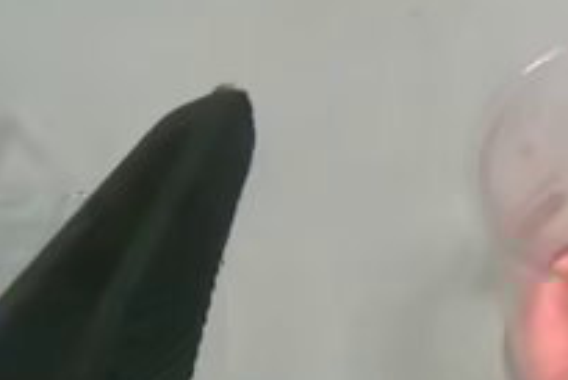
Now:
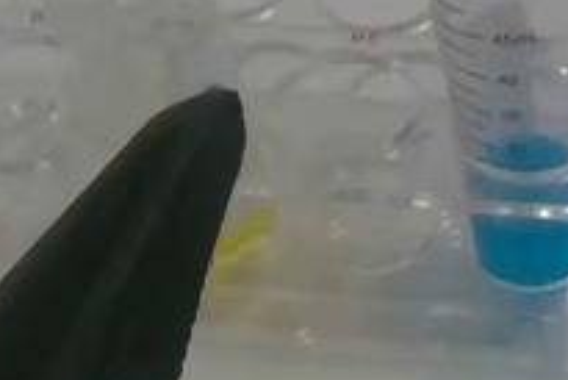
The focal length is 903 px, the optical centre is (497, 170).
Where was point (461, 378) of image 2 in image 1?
out of view
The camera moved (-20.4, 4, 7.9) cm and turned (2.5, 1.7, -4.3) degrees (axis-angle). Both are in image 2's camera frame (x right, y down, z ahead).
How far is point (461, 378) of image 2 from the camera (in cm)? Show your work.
Match in image 1: out of view, so can't triangulate
Depth by eye ~ 21.4 cm
